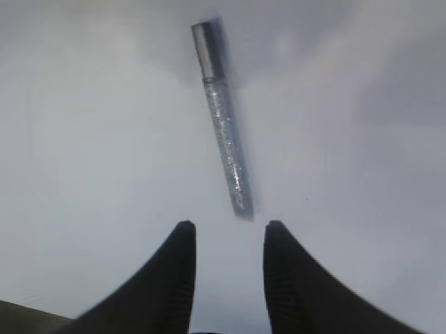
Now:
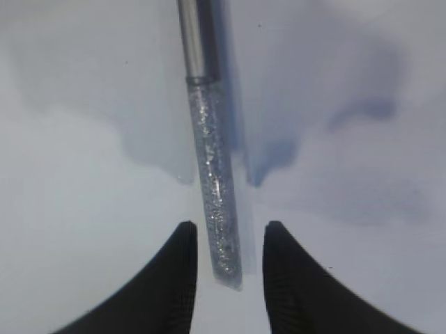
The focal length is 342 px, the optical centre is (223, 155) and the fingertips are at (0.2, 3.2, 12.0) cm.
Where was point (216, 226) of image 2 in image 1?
[233, 173]
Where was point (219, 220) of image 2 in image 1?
[235, 168]
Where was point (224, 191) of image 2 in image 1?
[236, 148]
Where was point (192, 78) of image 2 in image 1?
[206, 78]
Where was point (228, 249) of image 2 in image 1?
[242, 190]
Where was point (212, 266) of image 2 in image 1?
[231, 204]
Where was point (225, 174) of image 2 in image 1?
[235, 139]
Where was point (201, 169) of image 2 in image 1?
[218, 137]
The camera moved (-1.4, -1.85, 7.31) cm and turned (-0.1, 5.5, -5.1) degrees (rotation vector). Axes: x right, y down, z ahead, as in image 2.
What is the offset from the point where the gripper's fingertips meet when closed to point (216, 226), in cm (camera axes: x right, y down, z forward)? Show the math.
Same point in image 1: (233, 173)
Lens distortion: small
Without the rotation = (233, 173) rotated by (0.1, -5.5, 5.1) degrees = (199, 172)
Parallax in y = 172 - 226 = -54 px
Pixels from centre = 172 - 155 = 17 px
Depth = (focal length · move down - pixels from centre · move ahead) / parallax = (342 · (-1.85) - 17 · 7.31) / (-54) = (-632.7 - 124.27) / (-54) = -756.97 / (-54) = 14.0 cm
Right of the camera = (x - centre x) · depth / focal length = (216 - 223) · 14.0 / 342 = -0.3 cm
Down from the camera = (y - centre y) · depth / focal length = (226 - 155) · 14.0 / 342 = 2.9 cm
Offset = (right, down, depth) - fingertips = (-0.3, 2.9, 14.0) - (0.2, 3.2, 12.0) = (-0.5, -0.3, 2.0) cm
Between the fingers? no
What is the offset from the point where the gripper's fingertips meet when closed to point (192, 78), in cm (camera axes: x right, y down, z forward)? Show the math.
Same point in image 1: (206, 78)
Lens distortion: small
Without the rotation = (206, 78) rotated by (0.1, -5.5, 5.1) degrees = (180, 74)
Parallax in x = 180 - 192 = -12 px
Pixels from centre = 180 - 223 = -43 px
Depth = (focal length · move right - pixels from centre · move ahead) / parallax = (342 · (-1.4) - (-43) · 7.31) / (-12) = (-478.8 - (-314.33)) / (-12) = -164.47 / (-12) = 13.7 cm
Right of the camera = (x - centre x) · depth / focal length = (192 - 223) · 13.7 / 342 = -1.2 cm
Down from the camera = (y - centre y) · depth / focal length = (78 - 155) · 13.7 / 342 = -3.1 cm
Offset = (right, down, depth) - fingertips = (-1.2, -3.1, 13.7) - (0.2, 3.2, 12.0) = (-1.4, -6.3, 1.7) cm
Between the fingers? no
